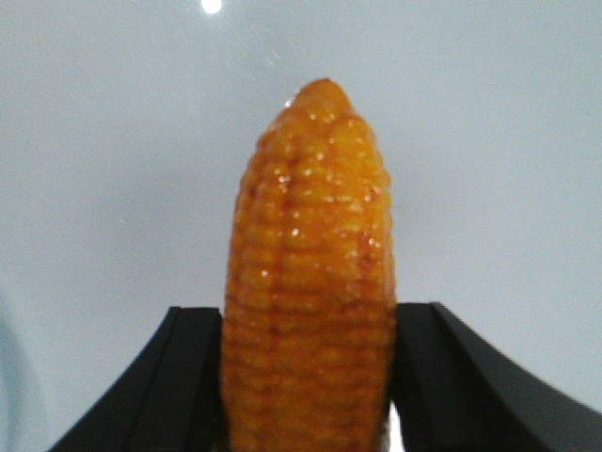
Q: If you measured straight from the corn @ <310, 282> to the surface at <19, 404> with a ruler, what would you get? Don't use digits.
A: Two hundred nine millimetres
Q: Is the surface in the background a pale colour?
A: Yes, the background surface is a pale bluish grey.
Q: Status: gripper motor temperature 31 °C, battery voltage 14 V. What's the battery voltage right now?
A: The battery voltage is 14 V.
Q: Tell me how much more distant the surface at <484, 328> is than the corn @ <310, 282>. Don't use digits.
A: One hundred twenty-nine millimetres
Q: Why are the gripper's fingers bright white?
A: They're actually black.
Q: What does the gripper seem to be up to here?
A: It seems to be picking up or holding an ear of corn.
